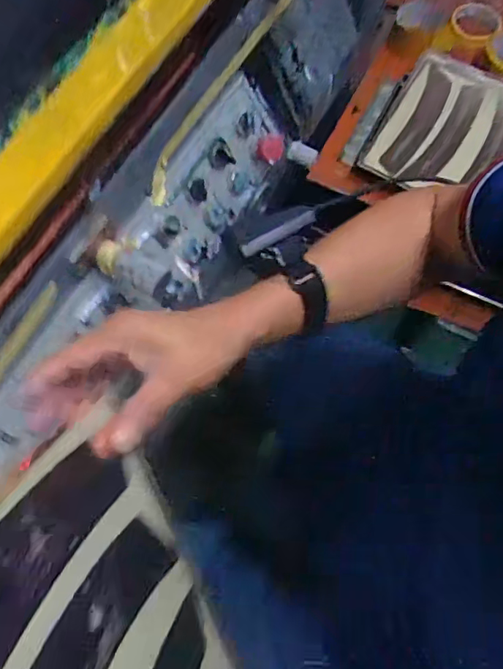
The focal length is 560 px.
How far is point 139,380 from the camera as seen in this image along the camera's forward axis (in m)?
0.354

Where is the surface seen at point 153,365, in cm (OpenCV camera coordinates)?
(-6.3, 2.0, 35.8)

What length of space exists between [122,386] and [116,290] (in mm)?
303

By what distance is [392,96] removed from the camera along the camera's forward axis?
906mm

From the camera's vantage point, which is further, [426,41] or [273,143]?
[426,41]

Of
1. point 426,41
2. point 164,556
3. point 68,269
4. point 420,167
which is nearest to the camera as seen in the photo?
point 164,556

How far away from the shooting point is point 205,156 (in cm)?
67.9

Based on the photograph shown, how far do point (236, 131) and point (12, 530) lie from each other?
58.2 centimetres

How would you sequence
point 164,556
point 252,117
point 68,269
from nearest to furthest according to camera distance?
1. point 164,556
2. point 68,269
3. point 252,117

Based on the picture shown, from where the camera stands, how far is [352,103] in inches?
36.41

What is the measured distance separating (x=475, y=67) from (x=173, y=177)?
571 millimetres

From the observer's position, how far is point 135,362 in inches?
14.08

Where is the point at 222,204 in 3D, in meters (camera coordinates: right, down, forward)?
(-0.038, -0.170, 0.721)

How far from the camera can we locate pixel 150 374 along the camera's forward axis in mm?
356

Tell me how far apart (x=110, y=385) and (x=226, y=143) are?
17.47 inches

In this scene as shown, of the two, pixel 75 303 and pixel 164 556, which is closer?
pixel 164 556

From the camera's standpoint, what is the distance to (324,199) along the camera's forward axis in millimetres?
856

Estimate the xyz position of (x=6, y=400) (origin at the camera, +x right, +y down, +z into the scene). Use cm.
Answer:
(-25.0, 6.7, 56.7)

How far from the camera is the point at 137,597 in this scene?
0.305 m

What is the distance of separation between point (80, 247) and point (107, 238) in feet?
0.106

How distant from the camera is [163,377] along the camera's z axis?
1.162ft

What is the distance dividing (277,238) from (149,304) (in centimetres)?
28.3

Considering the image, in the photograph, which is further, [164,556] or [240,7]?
[240,7]
